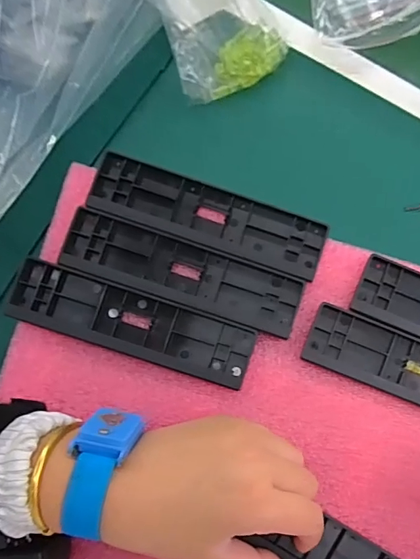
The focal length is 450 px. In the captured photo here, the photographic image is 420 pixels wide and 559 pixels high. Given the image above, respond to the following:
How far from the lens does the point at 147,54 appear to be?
15.69 inches

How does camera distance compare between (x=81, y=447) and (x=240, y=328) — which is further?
(x=240, y=328)

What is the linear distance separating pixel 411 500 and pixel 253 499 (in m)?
0.13

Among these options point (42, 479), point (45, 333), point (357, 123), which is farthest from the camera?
point (357, 123)

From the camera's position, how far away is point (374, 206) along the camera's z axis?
34.8cm

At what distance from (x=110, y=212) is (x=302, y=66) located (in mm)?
188

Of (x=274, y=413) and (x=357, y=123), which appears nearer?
(x=274, y=413)

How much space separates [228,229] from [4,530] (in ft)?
0.73

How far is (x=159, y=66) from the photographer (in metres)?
0.40

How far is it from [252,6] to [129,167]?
0.513 feet

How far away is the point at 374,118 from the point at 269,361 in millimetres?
208

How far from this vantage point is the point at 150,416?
0.974ft

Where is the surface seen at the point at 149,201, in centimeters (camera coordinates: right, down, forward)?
(-3.6, -4.6, 33.3)

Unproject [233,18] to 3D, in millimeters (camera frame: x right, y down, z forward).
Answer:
(24, -182, 383)

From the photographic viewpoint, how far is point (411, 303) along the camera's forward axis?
11.54 inches

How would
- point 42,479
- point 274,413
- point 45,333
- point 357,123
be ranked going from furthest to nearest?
1. point 357,123
2. point 45,333
3. point 274,413
4. point 42,479

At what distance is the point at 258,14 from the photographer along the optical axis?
38.3cm

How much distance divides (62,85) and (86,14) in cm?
5.8

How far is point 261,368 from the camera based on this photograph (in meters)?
0.30

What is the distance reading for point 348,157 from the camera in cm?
35.8

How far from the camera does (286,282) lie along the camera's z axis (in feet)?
1.01

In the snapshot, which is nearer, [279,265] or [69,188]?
[279,265]

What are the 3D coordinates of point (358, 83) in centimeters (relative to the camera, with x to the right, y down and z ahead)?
(11.9, -14.4, 37.2)
